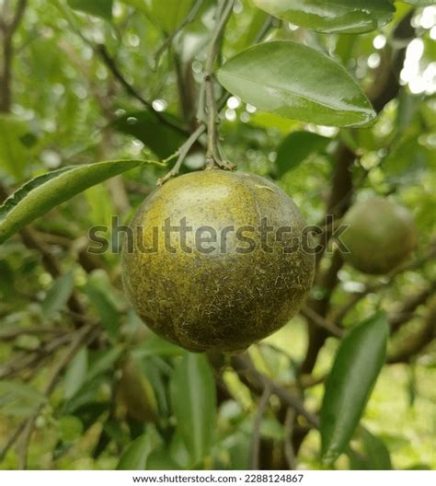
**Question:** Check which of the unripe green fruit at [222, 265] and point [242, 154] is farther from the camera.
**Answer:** point [242, 154]

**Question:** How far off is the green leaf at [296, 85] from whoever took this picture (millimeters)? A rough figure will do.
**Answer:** 323 mm

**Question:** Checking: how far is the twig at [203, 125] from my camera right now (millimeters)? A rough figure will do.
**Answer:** 332 mm

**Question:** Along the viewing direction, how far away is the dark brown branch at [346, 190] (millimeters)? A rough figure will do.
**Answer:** 607 mm

